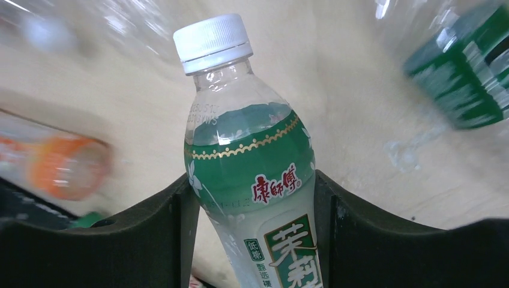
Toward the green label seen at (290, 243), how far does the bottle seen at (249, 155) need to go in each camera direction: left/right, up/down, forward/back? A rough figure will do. 2 cm right / 4 cm down / 2 cm forward
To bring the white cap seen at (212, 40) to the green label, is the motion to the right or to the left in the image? right
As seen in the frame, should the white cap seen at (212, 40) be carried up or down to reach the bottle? down
